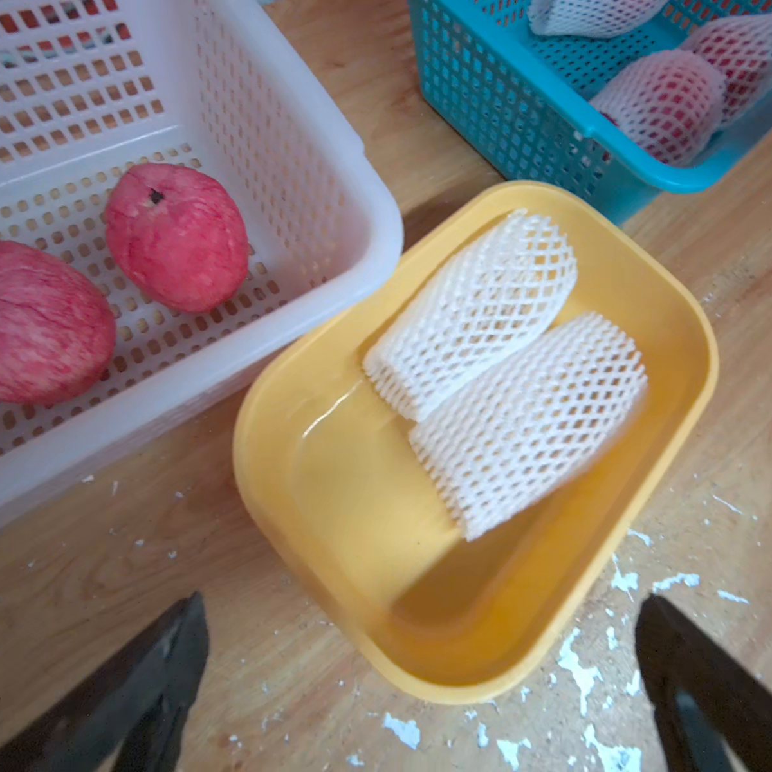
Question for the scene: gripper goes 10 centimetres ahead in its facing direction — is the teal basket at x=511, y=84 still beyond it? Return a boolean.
true
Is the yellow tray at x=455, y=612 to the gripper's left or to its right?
right
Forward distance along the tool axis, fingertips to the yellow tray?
8.8 centimetres
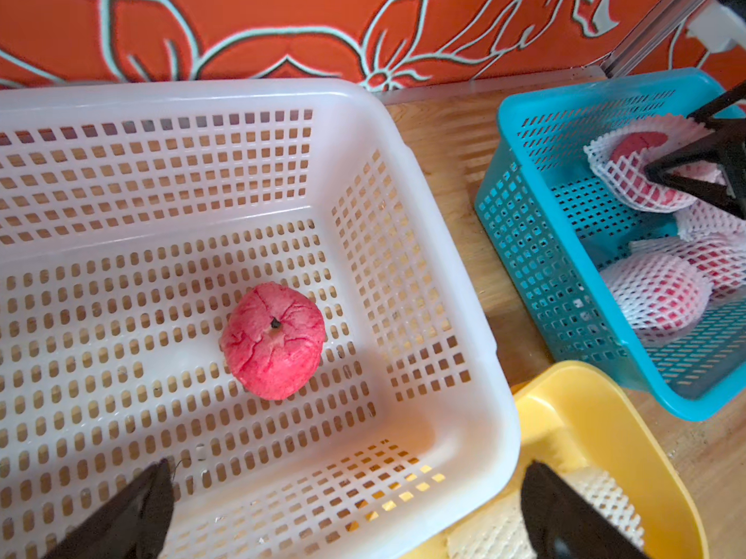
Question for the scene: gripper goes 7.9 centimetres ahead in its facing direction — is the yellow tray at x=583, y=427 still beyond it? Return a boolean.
true
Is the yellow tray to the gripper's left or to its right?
right
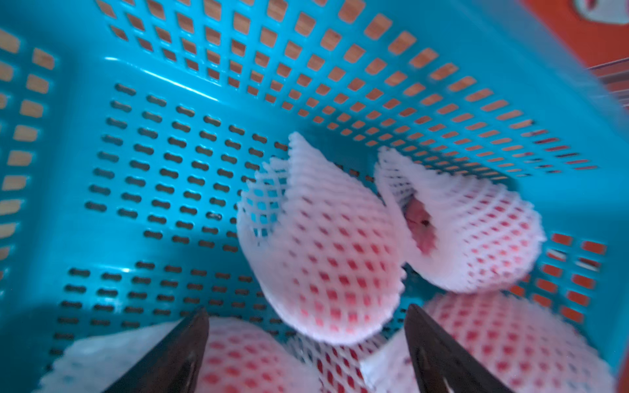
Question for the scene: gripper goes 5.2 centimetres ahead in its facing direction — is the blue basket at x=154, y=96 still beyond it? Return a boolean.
true
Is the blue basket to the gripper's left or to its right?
left
